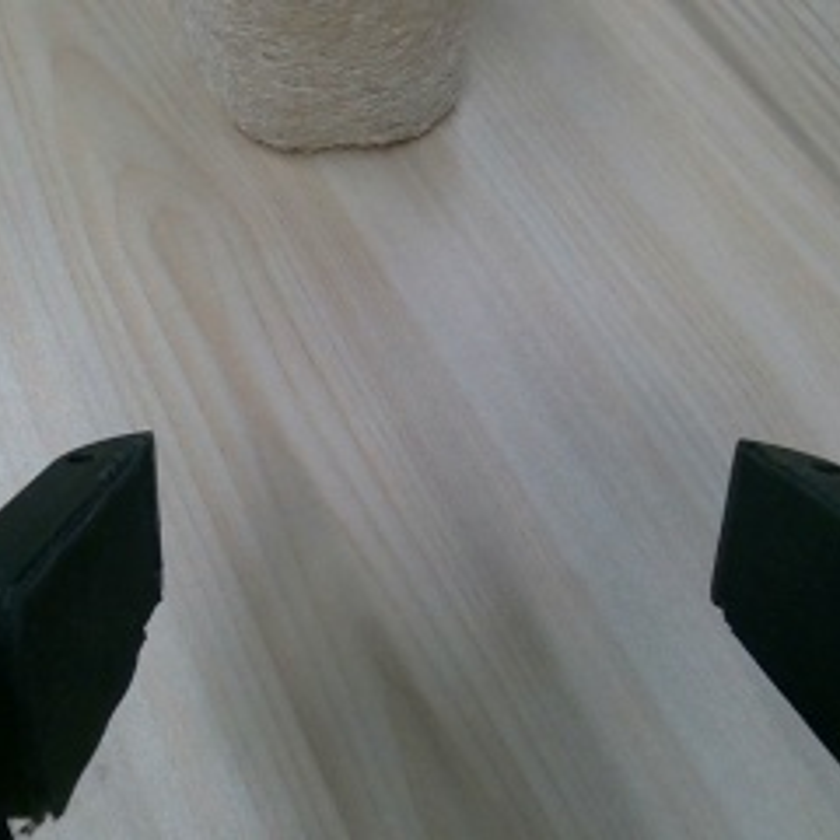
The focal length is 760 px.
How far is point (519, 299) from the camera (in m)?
0.159
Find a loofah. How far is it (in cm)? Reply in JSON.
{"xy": [330, 71], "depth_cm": 14.8}
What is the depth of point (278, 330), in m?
0.156
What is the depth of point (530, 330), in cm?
15.7
